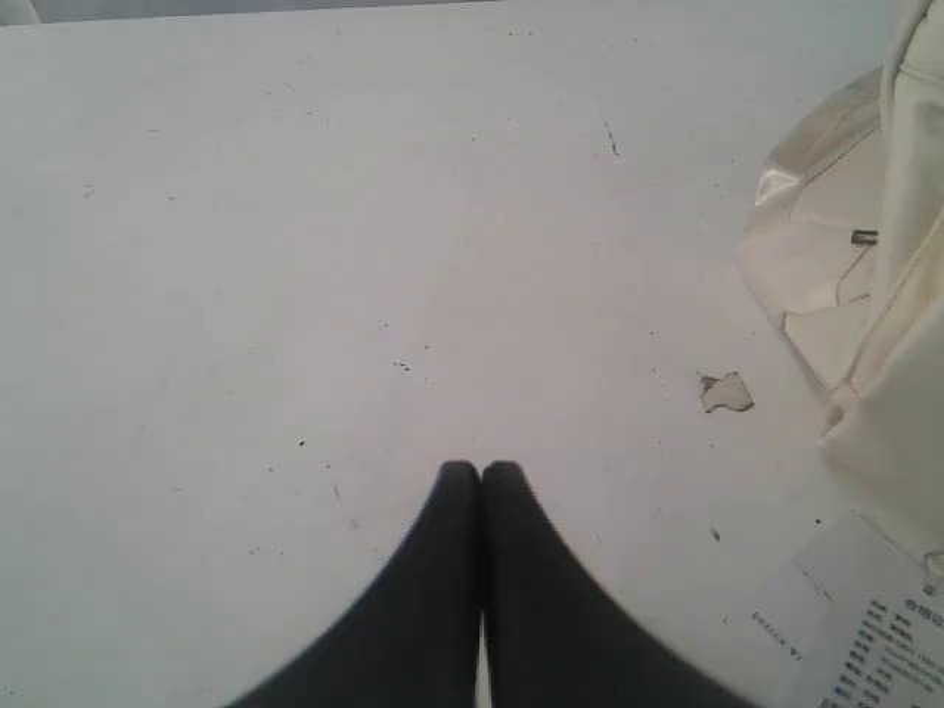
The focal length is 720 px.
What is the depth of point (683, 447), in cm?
28.1
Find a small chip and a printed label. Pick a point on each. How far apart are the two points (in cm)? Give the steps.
Small chip: pixel (723, 390), depth ≈ 30.2 cm
Printed label: pixel (870, 627), depth ≈ 22.8 cm
Gap across the image ≈ 6.9 cm
Depth gap = 30.2 - 22.8 = 7.4 cm
Total distance = √(gap across the image² + depth gap²) = √(6.9² + 7.4²) = 10.1 cm
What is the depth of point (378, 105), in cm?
51.3
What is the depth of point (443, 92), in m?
0.53
